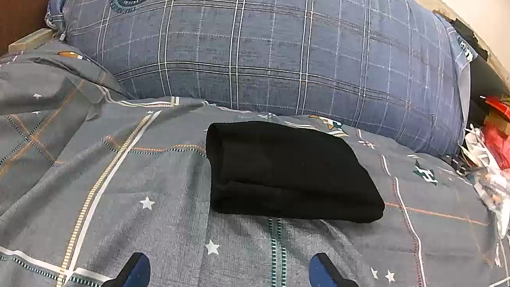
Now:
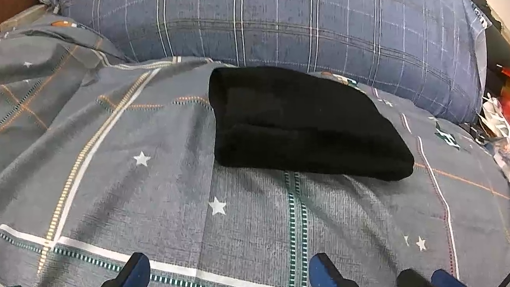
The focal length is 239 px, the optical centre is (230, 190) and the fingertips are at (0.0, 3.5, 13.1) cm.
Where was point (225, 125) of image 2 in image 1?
[221, 181]
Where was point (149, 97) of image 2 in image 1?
[150, 141]
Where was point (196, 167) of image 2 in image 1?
[193, 213]
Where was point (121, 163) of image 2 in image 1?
[128, 205]
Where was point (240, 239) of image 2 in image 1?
[229, 275]
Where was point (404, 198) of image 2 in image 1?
[374, 238]
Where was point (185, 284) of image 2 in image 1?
out of view
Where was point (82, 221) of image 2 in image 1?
[96, 255]
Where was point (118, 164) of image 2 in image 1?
[125, 206]
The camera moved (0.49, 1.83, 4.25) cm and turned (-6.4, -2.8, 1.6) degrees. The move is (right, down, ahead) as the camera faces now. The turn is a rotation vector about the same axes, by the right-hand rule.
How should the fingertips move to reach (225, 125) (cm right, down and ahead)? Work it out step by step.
Match in image 1: (221, 181)
Lens distortion: small
Without the rotation = (221, 181) rotated by (6.4, 2.8, -1.6) degrees = (232, 154)
Shift in y = 154 - 125 = 29 px
Pixels from centre = 154 - 190 = -36 px
Depth = (focal length * move down - pixels from centre * move ahead) / shift = (239 * 1.83 - (-36) * 4.25) / 29 = (437.37 - (-153)) / 29 = 590.37 / 29 = 20.4 cm
Right of the camera = (x - centre x) * depth / focal length = (225 - 230) * 20.4 / 239 = -0.4 cm
Down from the camera = (y - centre y) * depth / focal length = (125 - 190) * 20.4 / 239 = -5.5 cm
From the fingertips = (right, down, depth) - fingertips = (-0.4, -5.5, 20.4) - (0.0, 3.5, 13.1) = (-0.4, -9.0, 7.3) cm
Between the fingers? no
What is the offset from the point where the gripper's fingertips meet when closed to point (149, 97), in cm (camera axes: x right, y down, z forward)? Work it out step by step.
Match in image 1: (150, 141)
Lens distortion: too large to triangulate
Estimated depth ~ 30.8 cm
Right of the camera ~ -11.5 cm
Down from the camera ~ -13.2 cm
From the fingertips = (right, down, depth) - fingertips = (-11.5, -13.2, 30.8) - (0.0, 3.5, 13.1) = (-11.5, -16.7, 17.7) cm
Between the fingers? no
